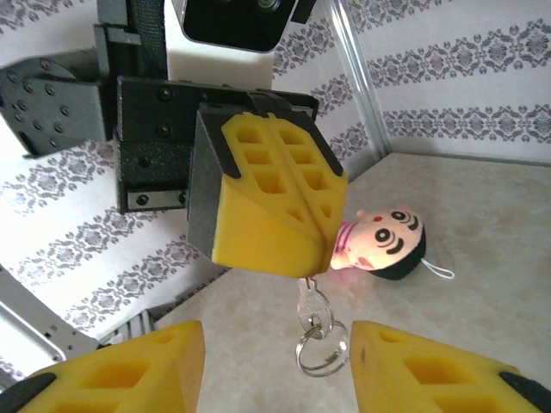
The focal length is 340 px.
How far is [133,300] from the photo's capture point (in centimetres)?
75.1

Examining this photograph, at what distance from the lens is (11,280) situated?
36.8 centimetres

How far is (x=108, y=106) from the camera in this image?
205mm

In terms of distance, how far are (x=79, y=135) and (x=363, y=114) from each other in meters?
0.795

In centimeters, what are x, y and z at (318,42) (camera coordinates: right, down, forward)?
(10.2, -39.7, 79.7)

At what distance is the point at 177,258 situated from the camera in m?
0.774

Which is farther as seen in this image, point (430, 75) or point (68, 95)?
point (430, 75)

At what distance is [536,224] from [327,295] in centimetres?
32.5

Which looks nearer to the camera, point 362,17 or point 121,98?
point 121,98

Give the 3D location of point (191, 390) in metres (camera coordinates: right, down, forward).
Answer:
(-0.020, 0.043, 0.081)

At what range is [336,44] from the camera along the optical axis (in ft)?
2.681

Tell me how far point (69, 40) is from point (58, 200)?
29.0 centimetres

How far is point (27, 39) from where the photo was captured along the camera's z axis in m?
0.567

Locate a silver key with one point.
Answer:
(312, 305)

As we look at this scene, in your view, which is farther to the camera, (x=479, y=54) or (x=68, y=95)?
(x=479, y=54)

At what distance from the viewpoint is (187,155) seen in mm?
154

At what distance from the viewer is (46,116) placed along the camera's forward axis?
20.9 cm

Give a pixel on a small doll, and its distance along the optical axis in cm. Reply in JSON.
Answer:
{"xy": [383, 245], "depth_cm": 47.4}

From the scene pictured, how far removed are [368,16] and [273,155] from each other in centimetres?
77.1
